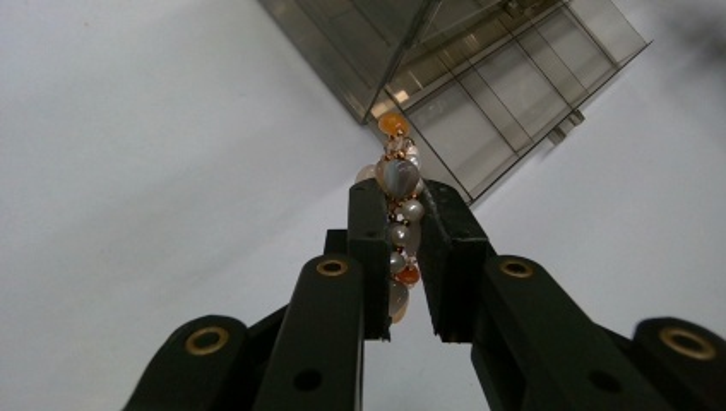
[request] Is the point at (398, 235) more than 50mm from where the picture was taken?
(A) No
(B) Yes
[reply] (B) Yes
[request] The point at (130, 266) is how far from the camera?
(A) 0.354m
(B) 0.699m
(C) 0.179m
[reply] (C) 0.179m
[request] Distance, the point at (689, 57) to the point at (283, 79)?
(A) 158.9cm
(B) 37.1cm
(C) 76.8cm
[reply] (B) 37.1cm
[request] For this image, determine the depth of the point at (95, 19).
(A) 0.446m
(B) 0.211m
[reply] (B) 0.211m
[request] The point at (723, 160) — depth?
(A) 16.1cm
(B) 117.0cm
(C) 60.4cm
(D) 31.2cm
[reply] (D) 31.2cm
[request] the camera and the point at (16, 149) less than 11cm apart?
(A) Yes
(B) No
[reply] (B) No
